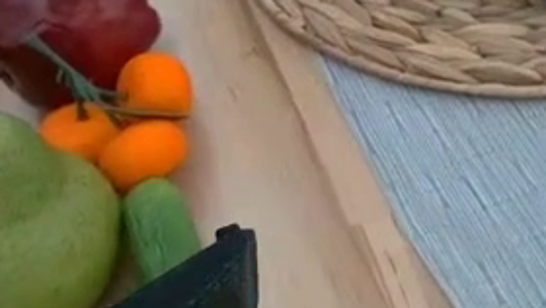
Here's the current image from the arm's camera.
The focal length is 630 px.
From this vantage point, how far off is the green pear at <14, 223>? 10.1 inches.
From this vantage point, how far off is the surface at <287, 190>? 12.9 inches.
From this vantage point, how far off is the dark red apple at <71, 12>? 13.2 inches.
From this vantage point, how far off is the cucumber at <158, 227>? 11.2 inches.
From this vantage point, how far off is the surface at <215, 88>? 14.9 inches.
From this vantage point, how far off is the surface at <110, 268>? 11.3 inches.
